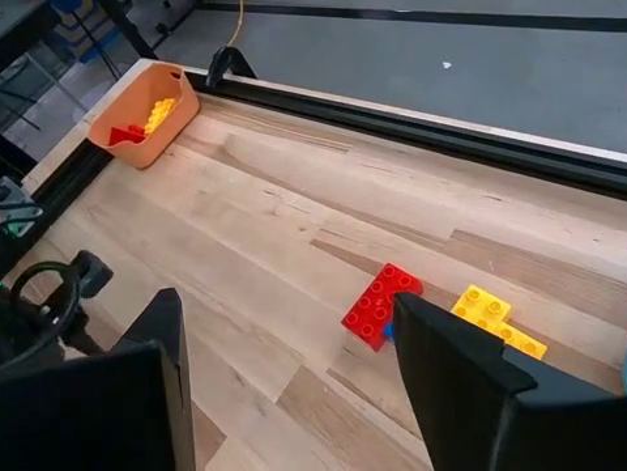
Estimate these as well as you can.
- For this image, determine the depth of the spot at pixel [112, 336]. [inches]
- Depth: 17.6 in.
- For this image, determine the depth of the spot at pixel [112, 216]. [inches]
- Depth: 22.3 in.
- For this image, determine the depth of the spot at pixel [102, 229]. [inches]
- Depth: 22.0 in.
